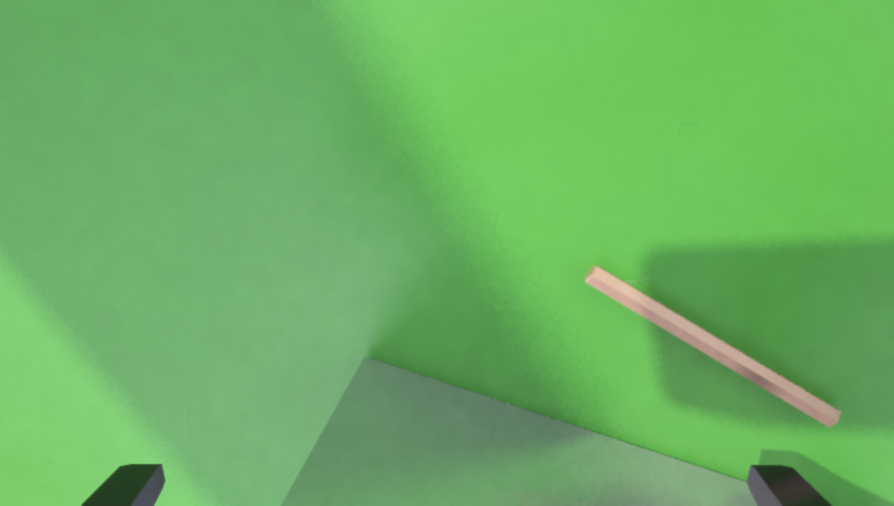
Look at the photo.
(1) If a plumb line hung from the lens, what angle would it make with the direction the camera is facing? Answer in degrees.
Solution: 39
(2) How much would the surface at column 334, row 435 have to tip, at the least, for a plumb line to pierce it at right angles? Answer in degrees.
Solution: 90
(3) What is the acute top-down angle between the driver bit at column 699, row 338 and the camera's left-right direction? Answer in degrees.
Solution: 26
